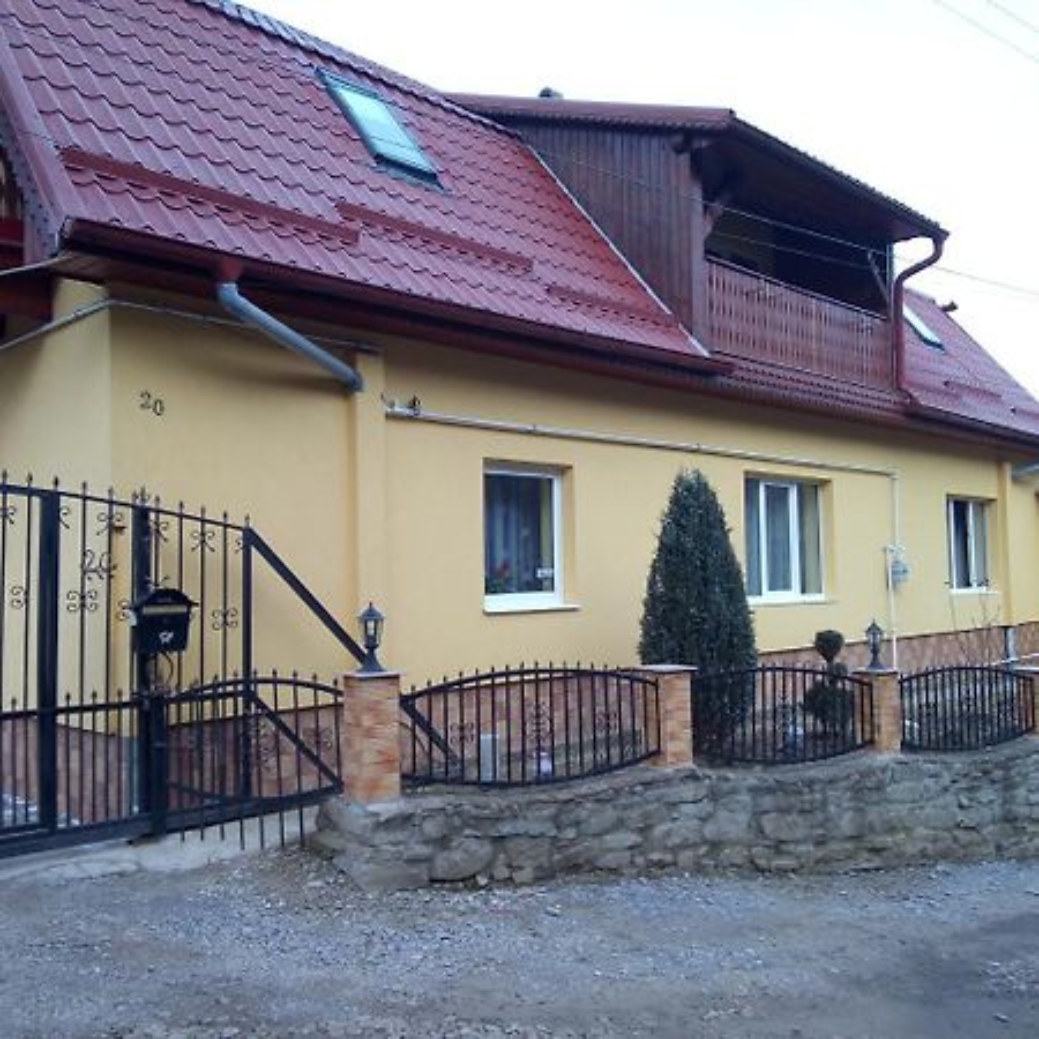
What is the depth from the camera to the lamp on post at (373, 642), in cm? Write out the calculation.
Edge pixels: (371, 602), (371, 673)
Actual size across the line of sight ~ 39.6 cm
Size in pixels = 673 - 602 = 71 px
Focal length ~ 1150 px
Distance from the camera = focal length * actual size / size in pixels = 1150 * 39.6 / 71 = 641.4 cm
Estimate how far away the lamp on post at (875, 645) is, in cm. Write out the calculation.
Edge pixels: (874, 619), (875, 670)
Actual size across the line of sight ~ 40.0 cm
Size in pixels = sqrt((875 - 874)**2 + (670 - 619)**2) = 51 px
Distance from the camera = focal length * actual size / size in pixels = 1150 * 40.0 / 51 = 902.0 cm
